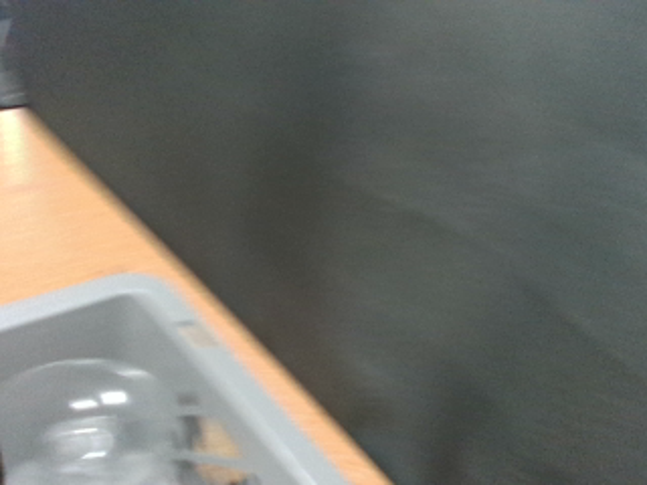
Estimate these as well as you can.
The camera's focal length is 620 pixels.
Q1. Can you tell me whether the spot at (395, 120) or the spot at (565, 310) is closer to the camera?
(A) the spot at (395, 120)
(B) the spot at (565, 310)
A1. (B)

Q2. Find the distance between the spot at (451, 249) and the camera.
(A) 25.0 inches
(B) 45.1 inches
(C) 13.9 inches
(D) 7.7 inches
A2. (C)

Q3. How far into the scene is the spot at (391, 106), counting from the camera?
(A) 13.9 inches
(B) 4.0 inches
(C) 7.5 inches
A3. (A)

